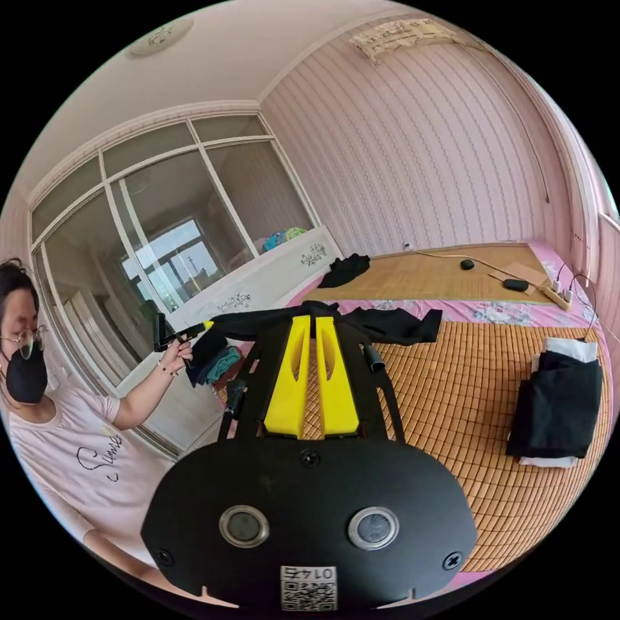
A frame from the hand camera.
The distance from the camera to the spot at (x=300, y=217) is 186 cm.
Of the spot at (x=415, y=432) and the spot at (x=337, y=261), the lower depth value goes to the spot at (x=415, y=432).
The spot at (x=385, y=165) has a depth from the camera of 111 cm.
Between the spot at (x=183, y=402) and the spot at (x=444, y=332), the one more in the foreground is the spot at (x=444, y=332).
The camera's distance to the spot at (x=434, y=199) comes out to 105 cm.
